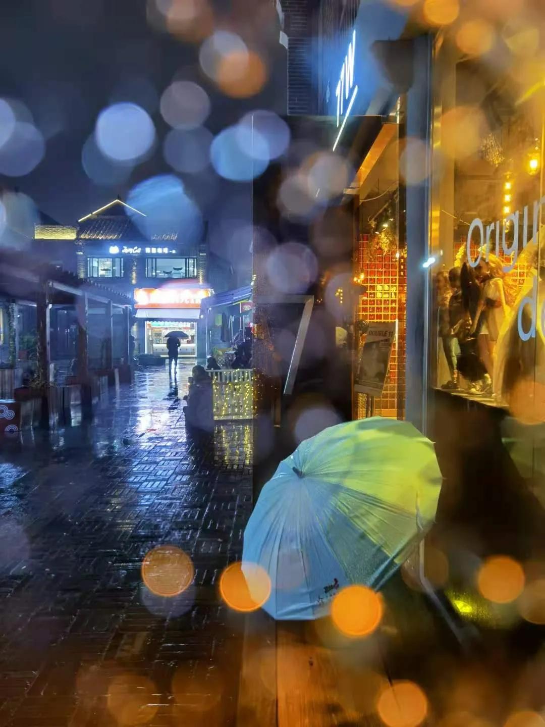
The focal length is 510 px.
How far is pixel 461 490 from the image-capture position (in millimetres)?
3225

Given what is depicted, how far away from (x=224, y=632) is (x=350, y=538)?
1.64 metres

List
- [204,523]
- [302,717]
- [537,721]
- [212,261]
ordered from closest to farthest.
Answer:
[537,721]
[302,717]
[204,523]
[212,261]

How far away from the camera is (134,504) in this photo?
582cm

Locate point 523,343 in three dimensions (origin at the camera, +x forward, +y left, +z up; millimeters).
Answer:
(2512, -1225, 97)

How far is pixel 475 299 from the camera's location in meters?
3.09

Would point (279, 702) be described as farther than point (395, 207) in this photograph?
No

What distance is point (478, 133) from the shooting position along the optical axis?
10.4 ft

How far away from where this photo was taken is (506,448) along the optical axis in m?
2.64

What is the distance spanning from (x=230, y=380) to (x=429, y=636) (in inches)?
310

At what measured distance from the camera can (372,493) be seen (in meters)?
2.33

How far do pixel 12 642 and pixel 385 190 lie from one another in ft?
17.1

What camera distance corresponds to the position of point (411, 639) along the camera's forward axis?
3.27 meters

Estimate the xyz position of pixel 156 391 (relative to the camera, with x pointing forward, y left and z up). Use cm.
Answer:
(1736, 393, -95)

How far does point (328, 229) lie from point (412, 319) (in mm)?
2061

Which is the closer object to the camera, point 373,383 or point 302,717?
point 302,717

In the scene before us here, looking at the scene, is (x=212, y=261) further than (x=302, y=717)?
Yes

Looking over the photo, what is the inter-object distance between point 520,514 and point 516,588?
35 centimetres

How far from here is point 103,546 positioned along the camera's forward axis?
4746mm

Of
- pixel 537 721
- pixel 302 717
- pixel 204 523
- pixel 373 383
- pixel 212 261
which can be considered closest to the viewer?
pixel 537 721

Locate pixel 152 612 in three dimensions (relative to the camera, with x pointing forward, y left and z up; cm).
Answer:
(364, 85, -176)

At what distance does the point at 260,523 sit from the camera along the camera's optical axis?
262 centimetres

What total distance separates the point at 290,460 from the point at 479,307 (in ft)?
4.73
